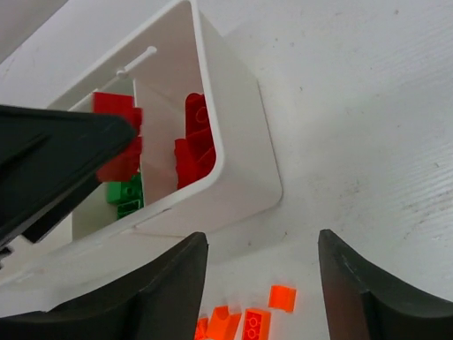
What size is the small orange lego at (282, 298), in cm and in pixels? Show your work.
Actual span: about 1.8 cm
Edges: (269, 296), (294, 300)
Span in the image = sqrt((294 - 269)^2 + (300 - 296)^2) = 25 px
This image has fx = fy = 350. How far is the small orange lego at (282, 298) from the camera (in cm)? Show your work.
Distance from the camera = focal length * actual span / span in the image = 350 * 1.8 / 25 = 25.2 cm
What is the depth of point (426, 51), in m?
0.234
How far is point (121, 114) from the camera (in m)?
0.175
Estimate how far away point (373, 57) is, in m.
0.253
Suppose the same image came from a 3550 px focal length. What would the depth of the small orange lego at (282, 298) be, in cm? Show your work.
Distance from the camera = focal length * actual span / span in the image = 3550 * 1.8 / 25 = 255.6 cm
